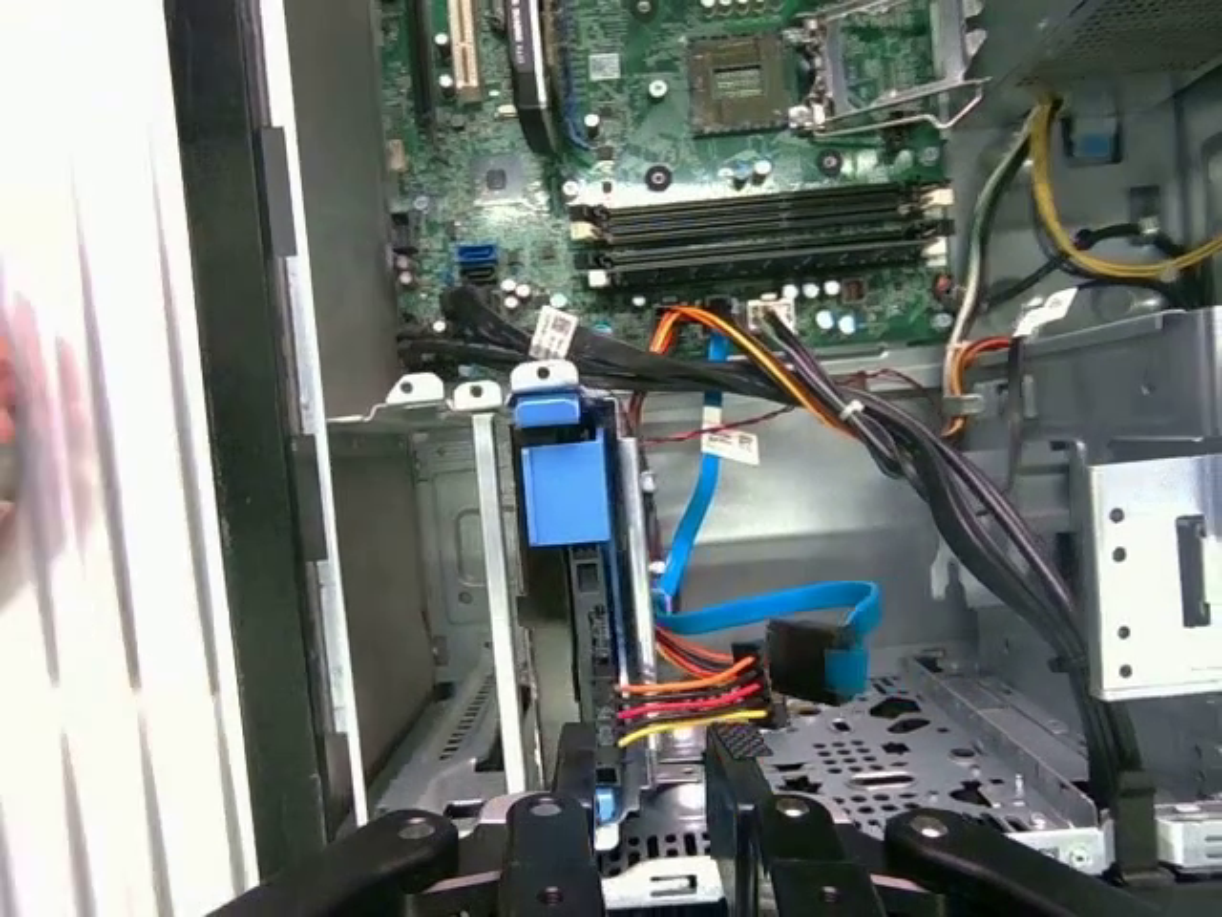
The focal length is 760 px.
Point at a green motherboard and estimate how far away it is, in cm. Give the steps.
Pixel: (676, 182)
Edge pixels: (390, 173), (944, 173)
Size in the image = 944 - 390 = 554 px
Physical size ≈ 24.5 cm
Distance from the camera = focal length * physical size / size in the image = 760 * 24.5 / 554 = 33.6 cm
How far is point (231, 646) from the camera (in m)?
0.187
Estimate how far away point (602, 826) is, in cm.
20.1
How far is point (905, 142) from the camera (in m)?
0.328
